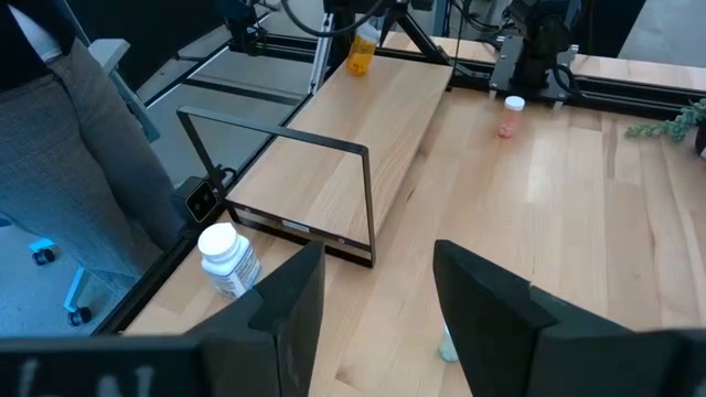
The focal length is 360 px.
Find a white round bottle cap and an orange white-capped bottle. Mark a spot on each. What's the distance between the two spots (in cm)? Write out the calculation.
White round bottle cap: at (218, 236), depth ≈ 36.3 cm
Orange white-capped bottle: at (513, 100), depth ≈ 52.4 cm
Gap in the image plane ≈ 41.6 cm
Depth gap = 52.4 − 36.3 = 16.1 cm
Straight-line distance = √(gap in the image plane² + depth gap²) = √(41.6² + 16.1²) = 44.6 cm
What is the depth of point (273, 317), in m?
0.061
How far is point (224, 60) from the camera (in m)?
2.681
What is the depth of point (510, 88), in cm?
61.4
